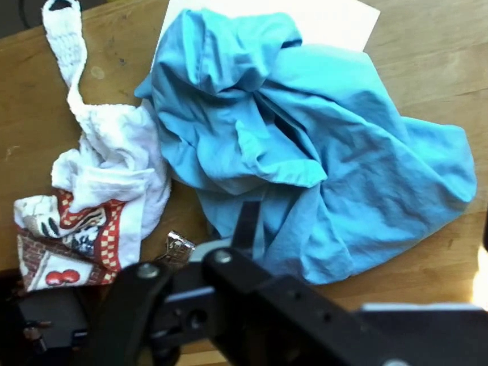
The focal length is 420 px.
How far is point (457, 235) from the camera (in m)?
0.50
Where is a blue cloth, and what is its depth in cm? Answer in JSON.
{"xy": [353, 144], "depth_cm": 42.7}
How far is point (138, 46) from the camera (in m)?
0.48
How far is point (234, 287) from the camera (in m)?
0.10
